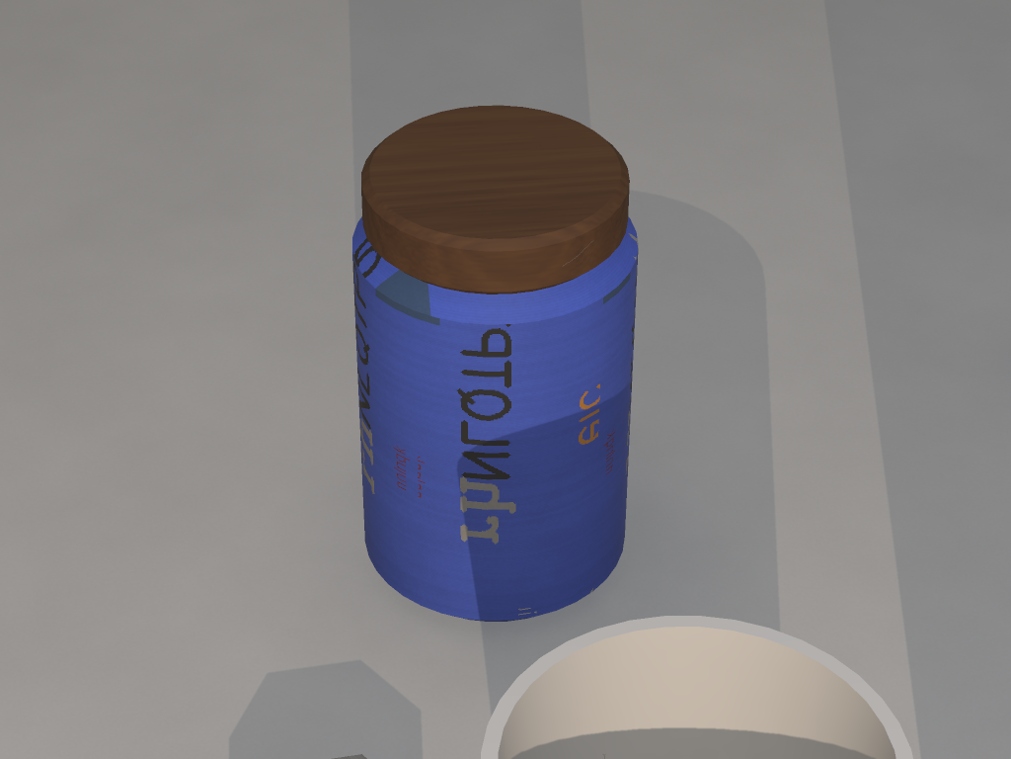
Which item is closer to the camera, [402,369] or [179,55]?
[402,369]

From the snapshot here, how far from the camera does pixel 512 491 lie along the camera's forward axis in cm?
54.7

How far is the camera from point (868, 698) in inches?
16.23

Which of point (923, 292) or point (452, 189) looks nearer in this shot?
point (452, 189)

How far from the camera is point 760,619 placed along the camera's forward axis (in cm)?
58.1

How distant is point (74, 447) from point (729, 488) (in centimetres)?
18.1

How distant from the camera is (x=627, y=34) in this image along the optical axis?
0.83m

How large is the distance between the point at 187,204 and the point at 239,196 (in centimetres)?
1.7

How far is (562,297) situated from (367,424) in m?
0.07

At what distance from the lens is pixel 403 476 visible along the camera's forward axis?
1.818 feet

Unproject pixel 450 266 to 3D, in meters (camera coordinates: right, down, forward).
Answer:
(-0.012, -0.025, 0.512)

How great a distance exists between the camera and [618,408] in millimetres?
554

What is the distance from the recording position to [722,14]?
839mm

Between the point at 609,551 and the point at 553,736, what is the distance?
0.16m

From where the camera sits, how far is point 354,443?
0.64 meters

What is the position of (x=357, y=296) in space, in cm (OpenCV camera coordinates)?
(-3.5, -1.9, 54.1)

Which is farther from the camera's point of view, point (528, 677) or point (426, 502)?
point (426, 502)

